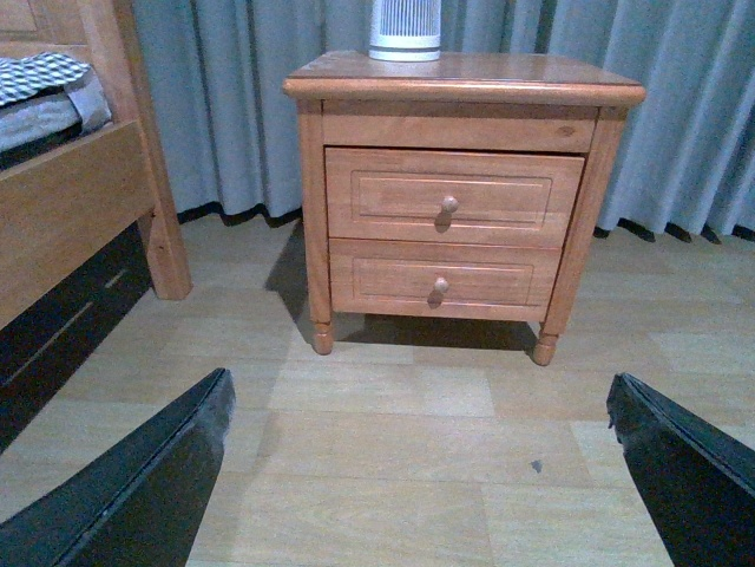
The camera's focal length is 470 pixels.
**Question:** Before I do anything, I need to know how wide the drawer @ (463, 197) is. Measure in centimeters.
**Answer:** 13.7 centimeters

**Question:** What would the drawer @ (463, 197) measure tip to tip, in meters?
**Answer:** 0.357 meters

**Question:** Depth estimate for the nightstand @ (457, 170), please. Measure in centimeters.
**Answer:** 66.4 centimeters

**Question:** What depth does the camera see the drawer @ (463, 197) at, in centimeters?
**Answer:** 68.5 centimeters

